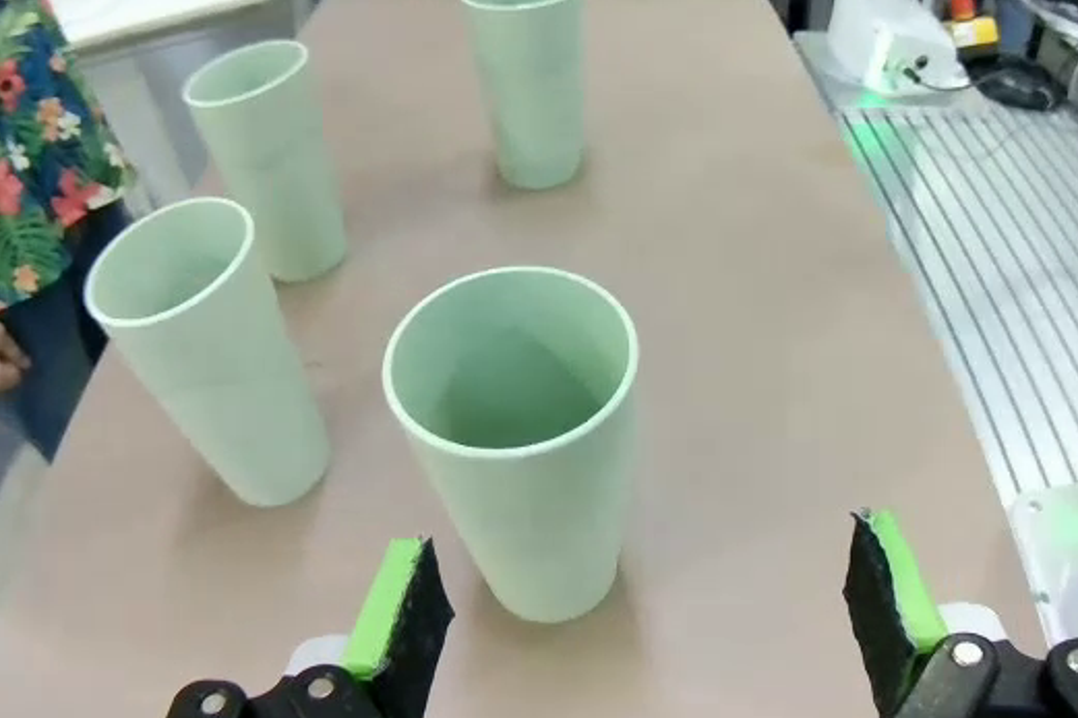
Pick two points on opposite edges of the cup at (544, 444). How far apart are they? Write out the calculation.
Actual size ≈ 7.5 cm
Edges: (410, 444), (632, 444)
Size in pixels = 632 - 410 = 222 px
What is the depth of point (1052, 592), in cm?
43.7
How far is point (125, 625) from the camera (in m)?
0.338
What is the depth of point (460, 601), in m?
0.354
